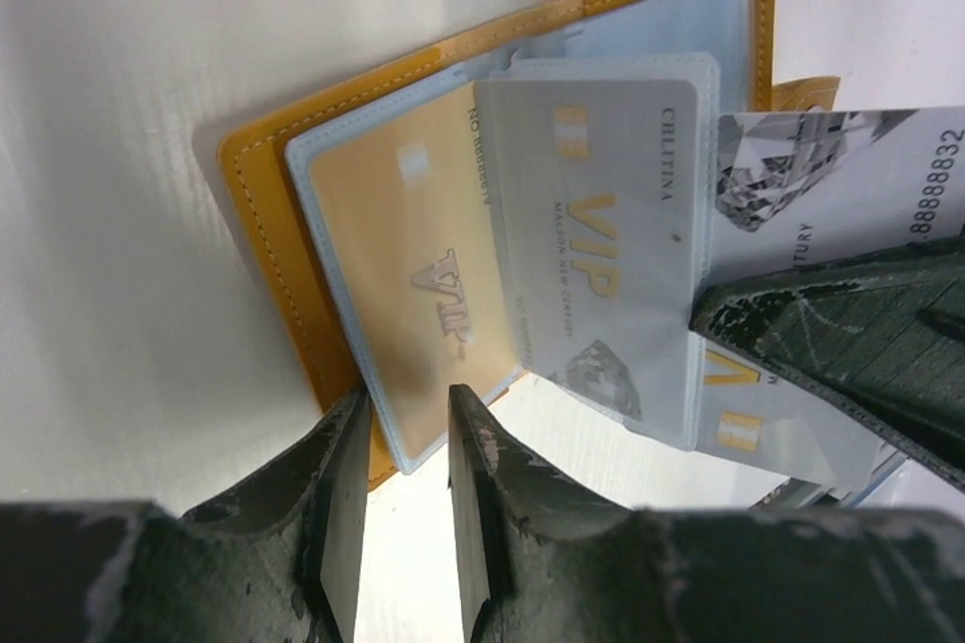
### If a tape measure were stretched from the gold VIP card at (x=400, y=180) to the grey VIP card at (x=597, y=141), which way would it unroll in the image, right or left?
right

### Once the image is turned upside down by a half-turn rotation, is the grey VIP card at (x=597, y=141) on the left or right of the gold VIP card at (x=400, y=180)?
left

